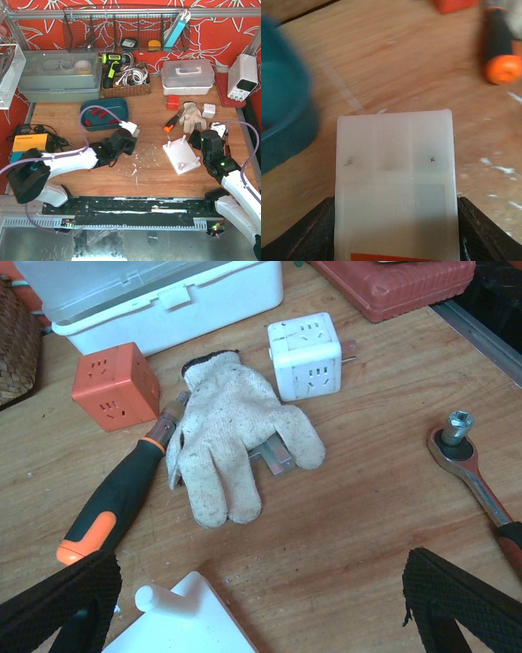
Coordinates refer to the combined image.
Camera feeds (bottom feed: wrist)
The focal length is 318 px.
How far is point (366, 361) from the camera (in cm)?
31.9
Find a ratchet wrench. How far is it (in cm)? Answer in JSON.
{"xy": [469, 461], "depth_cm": 23.0}
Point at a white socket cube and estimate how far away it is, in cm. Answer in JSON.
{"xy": [304, 355], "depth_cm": 26.2}
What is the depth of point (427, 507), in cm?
23.1
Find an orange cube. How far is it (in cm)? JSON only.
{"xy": [114, 383], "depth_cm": 28.5}
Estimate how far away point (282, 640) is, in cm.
20.4
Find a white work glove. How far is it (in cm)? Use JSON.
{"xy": [228, 433], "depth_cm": 25.0}
